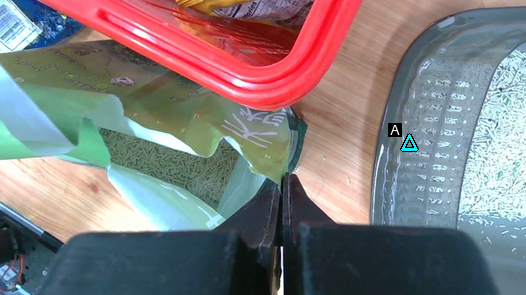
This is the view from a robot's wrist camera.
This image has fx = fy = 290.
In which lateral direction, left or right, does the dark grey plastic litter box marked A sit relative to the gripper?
Right
